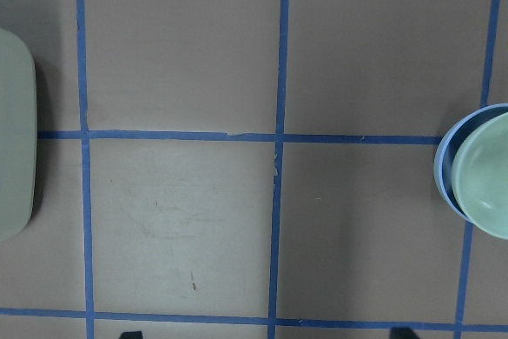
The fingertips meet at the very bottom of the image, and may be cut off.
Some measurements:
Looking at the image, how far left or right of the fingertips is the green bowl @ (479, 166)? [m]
right 0.284
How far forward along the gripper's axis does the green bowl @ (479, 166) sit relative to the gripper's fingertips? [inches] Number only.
12.9
